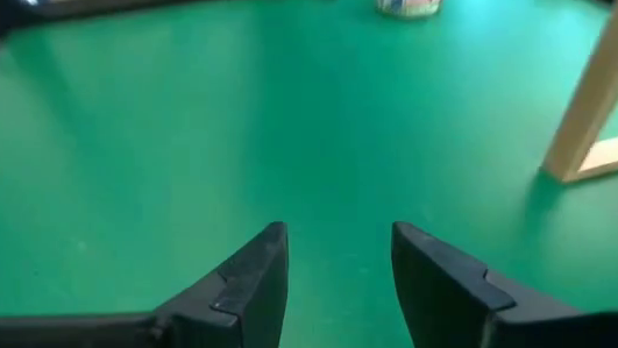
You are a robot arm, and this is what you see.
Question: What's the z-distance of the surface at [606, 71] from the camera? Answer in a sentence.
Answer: From the look of it, the surface at [606, 71] is 197 millimeters from the camera.

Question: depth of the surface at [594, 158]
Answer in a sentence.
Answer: The surface at [594, 158] lies at roughly 257 millimeters from the camera.

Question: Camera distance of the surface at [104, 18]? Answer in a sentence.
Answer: From where the picture was taken, the surface at [104, 18] is about 552 millimeters away.

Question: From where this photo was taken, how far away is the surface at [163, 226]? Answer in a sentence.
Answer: The surface at [163, 226] has a depth from the camera of 244 millimeters.

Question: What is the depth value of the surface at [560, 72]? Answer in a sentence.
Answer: From the look of it, the surface at [560, 72] is 358 millimeters from the camera.

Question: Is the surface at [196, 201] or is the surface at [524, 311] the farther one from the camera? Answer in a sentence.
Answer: Of the surface at [196, 201] and the surface at [524, 311], the more remote from the camera is the surface at [196, 201].

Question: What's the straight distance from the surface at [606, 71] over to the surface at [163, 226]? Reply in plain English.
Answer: Straight-line distance, the surface at [606, 71] to the surface at [163, 226]: 271 millimeters.

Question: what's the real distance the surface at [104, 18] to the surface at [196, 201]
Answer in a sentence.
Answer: Going straight from the surface at [104, 18] to the surface at [196, 201] covers 448 millimeters.

